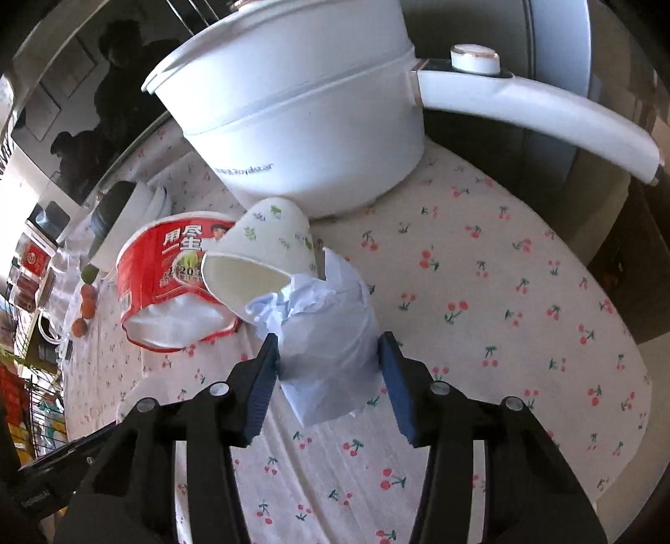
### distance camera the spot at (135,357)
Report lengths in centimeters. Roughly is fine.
Roughly 23 cm.

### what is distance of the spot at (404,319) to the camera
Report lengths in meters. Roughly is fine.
Roughly 0.16 m.

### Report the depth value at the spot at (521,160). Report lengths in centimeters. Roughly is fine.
Roughly 24 cm.

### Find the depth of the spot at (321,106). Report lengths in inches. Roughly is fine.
Roughly 5 in.

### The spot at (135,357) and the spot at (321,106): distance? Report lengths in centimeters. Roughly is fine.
Roughly 32 cm.

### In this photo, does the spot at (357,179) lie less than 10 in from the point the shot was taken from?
Yes.

